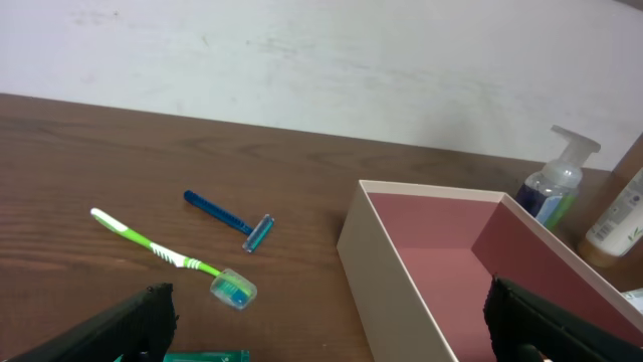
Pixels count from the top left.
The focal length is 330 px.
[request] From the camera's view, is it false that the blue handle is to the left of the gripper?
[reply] No
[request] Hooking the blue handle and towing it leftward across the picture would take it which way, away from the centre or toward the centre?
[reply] Away from the centre
